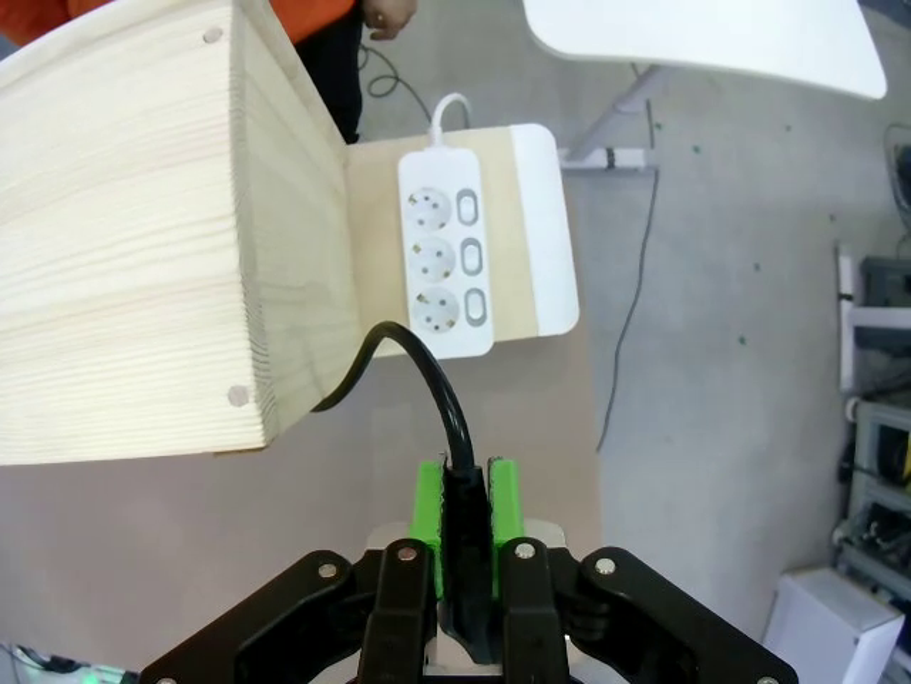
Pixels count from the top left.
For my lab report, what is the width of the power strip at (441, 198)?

About 0.068 m.

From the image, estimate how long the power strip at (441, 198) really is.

About 0.179 m.

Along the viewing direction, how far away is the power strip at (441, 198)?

About 0.413 m.

